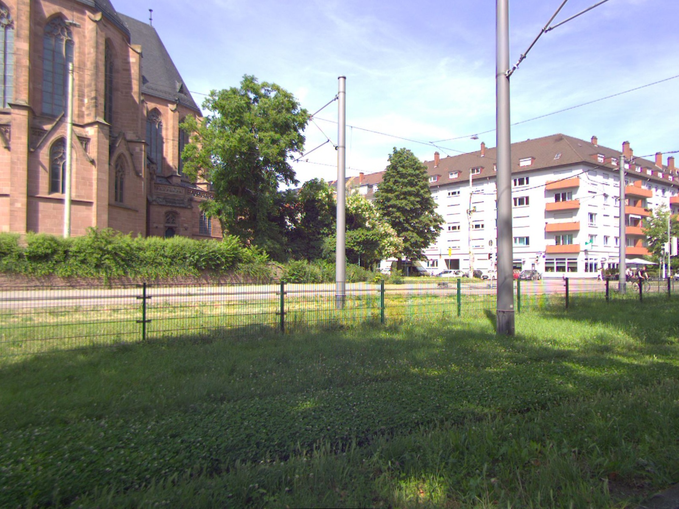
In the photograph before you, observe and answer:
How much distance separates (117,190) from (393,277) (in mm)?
24293

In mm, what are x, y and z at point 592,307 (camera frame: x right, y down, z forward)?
(7824, 1584, 13031)

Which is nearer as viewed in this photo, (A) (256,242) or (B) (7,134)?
(B) (7,134)

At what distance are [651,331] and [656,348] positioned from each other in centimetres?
173

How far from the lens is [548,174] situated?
59.9 m

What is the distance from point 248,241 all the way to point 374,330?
105 ft

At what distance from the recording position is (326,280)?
3532cm

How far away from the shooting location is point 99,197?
31.1 m

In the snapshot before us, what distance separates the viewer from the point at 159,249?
89.9ft

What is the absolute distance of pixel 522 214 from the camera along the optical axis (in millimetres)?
62454

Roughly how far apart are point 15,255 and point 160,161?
93.2ft

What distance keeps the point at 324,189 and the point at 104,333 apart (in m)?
32.3

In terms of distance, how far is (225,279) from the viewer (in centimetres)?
2969

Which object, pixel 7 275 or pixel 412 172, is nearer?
pixel 7 275

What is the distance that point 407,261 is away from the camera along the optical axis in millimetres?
61163

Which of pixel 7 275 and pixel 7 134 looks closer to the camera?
pixel 7 275

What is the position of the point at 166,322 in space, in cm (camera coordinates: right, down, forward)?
(-420, 158, 1004)

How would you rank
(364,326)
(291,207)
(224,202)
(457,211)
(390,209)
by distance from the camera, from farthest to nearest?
1. (457,211)
2. (390,209)
3. (291,207)
4. (224,202)
5. (364,326)

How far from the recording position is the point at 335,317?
10736mm

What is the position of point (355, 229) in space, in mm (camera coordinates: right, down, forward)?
(1529, -2303, 40025)

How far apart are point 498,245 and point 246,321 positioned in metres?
5.93

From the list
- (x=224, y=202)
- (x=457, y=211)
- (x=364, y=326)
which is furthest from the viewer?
(x=457, y=211)

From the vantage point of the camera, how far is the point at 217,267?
29.4 m
